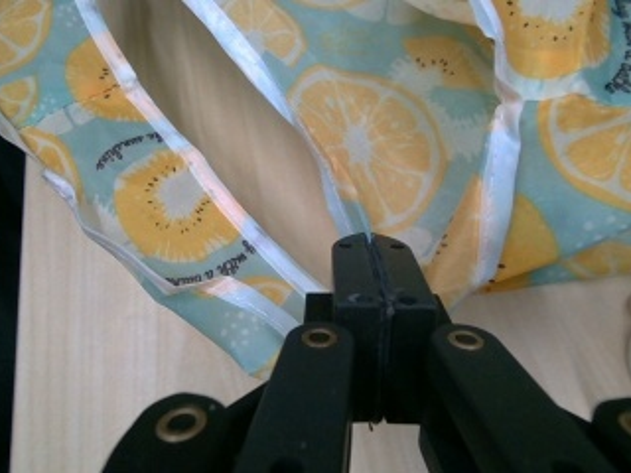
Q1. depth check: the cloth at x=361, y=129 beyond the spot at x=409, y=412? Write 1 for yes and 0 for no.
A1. 1

